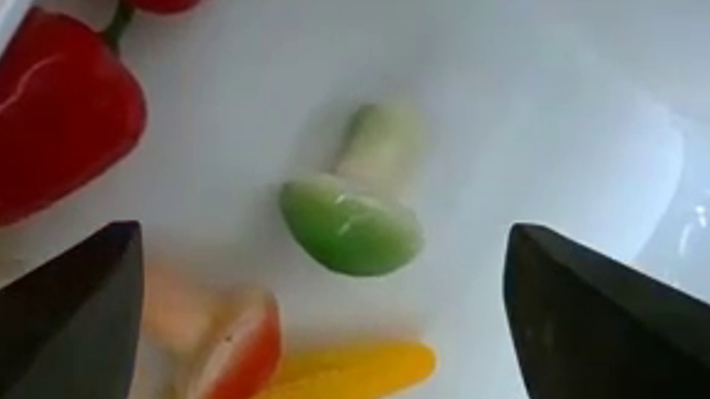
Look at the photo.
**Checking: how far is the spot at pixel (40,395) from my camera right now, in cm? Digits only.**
7.4

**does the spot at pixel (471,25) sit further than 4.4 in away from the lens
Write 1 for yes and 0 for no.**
1

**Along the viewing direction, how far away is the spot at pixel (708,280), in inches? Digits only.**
8.9

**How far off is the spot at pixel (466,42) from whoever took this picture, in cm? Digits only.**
17.9

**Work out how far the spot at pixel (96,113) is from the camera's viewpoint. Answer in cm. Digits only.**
11.8

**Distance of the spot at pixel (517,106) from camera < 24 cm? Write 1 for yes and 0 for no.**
1

